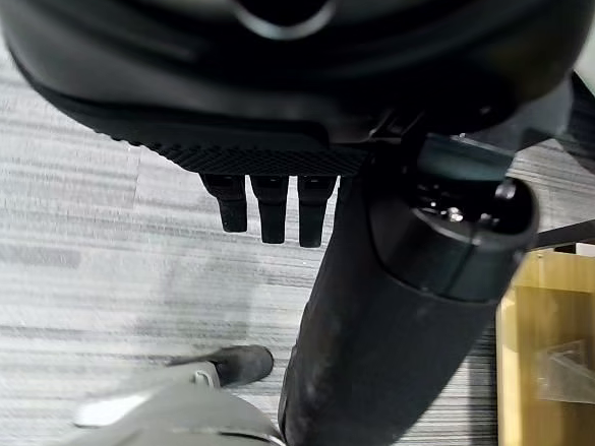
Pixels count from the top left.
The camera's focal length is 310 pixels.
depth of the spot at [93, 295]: 51.8 cm.
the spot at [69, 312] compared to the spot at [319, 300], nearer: The spot at [319, 300].
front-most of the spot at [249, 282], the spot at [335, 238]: The spot at [335, 238].
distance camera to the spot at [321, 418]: 8.2 cm.
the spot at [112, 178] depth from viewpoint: 55.3 cm.
